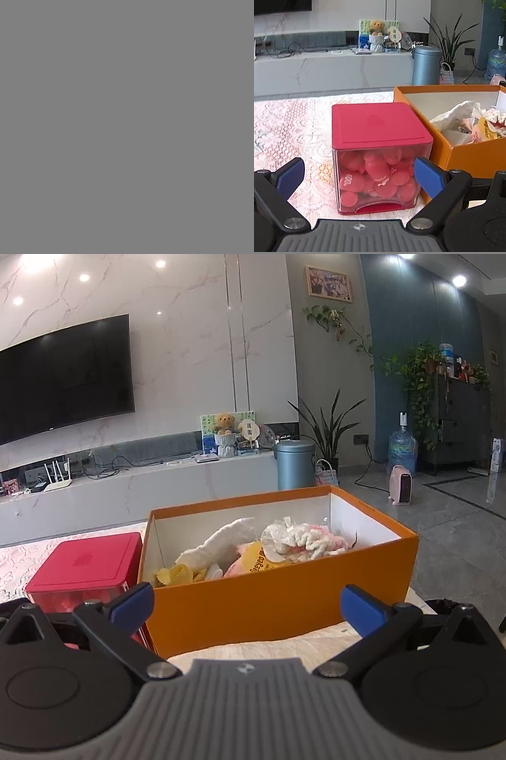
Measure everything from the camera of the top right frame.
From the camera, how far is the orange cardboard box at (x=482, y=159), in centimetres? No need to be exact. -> It's roughly 26 cm from the lens.
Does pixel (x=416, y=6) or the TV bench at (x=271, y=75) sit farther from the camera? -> Pixel (x=416, y=6) lies farther out.
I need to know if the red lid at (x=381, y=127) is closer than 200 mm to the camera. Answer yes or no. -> no
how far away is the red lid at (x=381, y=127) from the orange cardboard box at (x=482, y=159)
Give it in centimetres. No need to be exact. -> Roughly 14 cm in a straight line.
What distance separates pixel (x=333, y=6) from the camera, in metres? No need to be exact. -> 1.64 m, roughly.
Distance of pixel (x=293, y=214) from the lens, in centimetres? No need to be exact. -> That's 6 cm.
